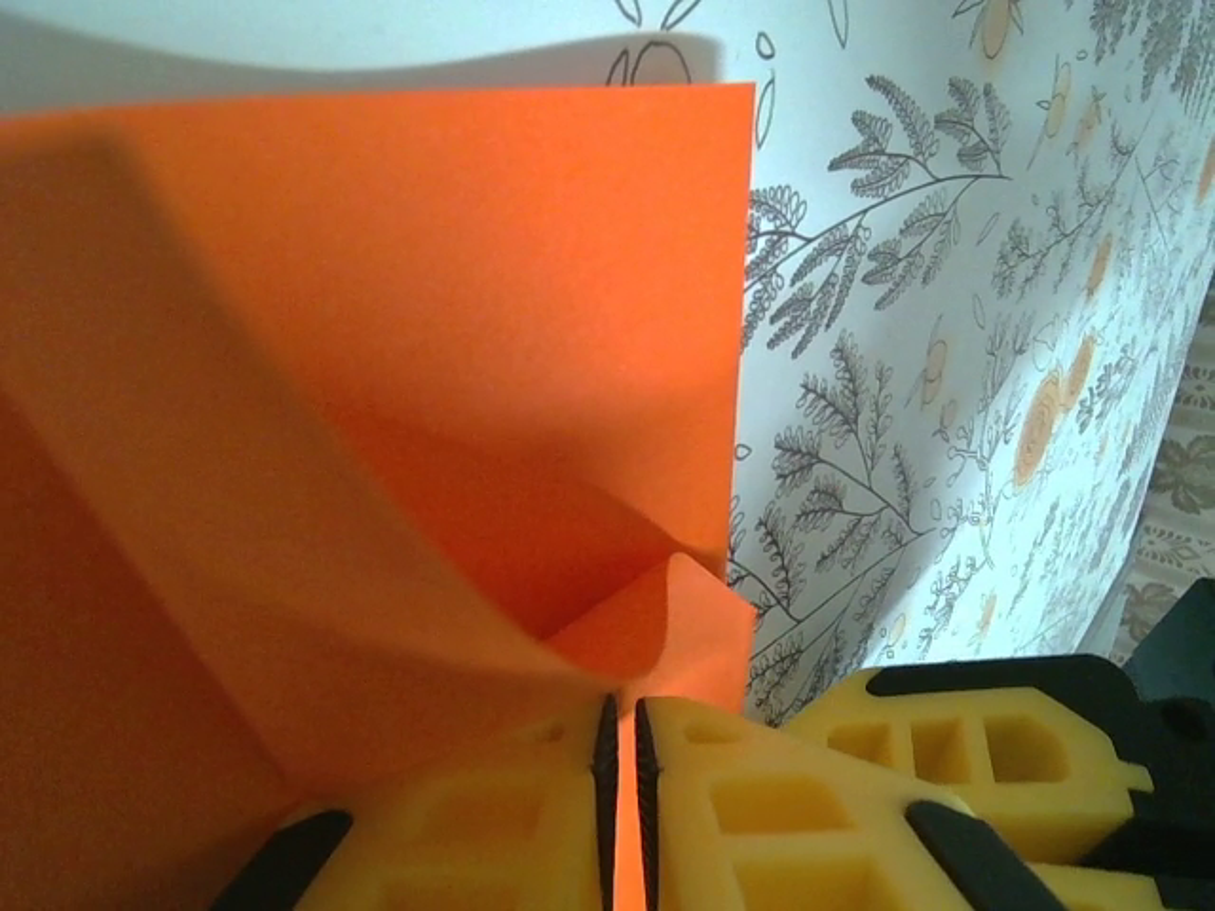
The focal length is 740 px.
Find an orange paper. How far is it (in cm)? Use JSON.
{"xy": [369, 371], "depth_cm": 5.8}
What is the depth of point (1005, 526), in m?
0.24
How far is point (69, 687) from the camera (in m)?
0.05
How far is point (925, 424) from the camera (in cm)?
15.7
